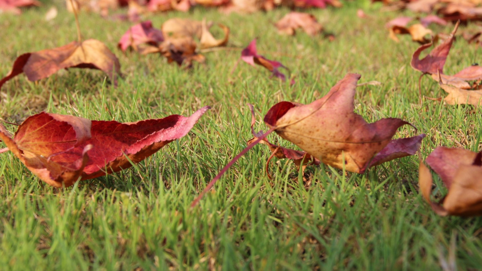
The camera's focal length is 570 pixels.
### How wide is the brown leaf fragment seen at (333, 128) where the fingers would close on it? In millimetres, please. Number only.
68

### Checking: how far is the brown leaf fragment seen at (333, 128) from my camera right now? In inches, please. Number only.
12.1

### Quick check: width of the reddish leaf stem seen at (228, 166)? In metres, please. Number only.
0.002

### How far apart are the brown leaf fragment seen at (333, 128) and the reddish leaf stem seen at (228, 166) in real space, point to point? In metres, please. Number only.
0.060

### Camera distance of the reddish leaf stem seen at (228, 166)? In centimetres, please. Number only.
31.1

